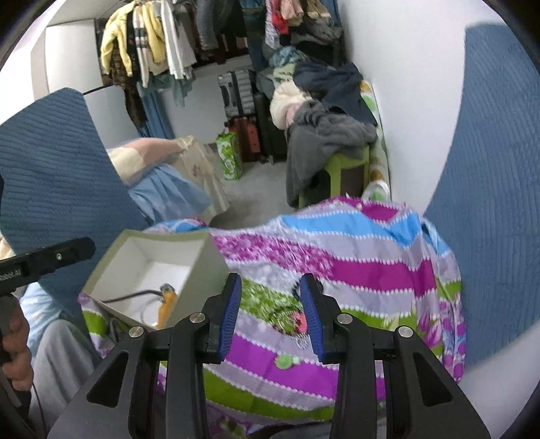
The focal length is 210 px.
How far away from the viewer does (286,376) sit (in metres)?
0.232

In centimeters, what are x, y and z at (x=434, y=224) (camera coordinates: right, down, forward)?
(35.2, -0.1, 33.6)

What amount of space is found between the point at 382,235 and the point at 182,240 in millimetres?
391

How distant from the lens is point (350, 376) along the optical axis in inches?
1.86

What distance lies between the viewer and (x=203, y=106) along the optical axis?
1988 mm

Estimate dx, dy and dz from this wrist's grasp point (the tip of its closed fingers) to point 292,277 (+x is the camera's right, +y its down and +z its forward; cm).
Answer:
(4.2, 5.8, 23.9)

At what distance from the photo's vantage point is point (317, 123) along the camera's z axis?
27.86 inches

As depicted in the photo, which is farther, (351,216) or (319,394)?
(351,216)

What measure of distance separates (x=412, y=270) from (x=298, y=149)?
2.074ft

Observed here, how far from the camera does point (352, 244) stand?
393mm

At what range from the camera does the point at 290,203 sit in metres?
1.101

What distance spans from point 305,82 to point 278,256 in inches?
38.57

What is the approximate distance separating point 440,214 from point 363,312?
0.850ft

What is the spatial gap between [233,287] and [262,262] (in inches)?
11.11

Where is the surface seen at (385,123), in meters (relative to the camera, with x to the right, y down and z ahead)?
(0.519, -0.451, 0.732)

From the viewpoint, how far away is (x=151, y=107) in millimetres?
1876

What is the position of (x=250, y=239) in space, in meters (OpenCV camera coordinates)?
(-0.037, 0.029, 0.427)

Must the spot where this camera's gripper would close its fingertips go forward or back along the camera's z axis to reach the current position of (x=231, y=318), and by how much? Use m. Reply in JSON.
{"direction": "back", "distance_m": 0.042}

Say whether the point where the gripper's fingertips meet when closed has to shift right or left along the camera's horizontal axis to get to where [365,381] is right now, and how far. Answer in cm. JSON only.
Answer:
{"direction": "right", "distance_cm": 2.8}

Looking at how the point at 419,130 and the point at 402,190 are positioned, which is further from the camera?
the point at 402,190

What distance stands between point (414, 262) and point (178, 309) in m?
0.417

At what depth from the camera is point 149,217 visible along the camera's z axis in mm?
530

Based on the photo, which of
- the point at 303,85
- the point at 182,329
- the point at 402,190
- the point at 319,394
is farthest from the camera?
the point at 303,85

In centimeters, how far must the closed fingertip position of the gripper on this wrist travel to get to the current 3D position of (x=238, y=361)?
21.2

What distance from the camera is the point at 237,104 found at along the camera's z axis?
1452 millimetres

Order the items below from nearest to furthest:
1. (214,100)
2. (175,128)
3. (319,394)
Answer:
(319,394) → (214,100) → (175,128)

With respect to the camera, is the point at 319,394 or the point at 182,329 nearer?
the point at 182,329
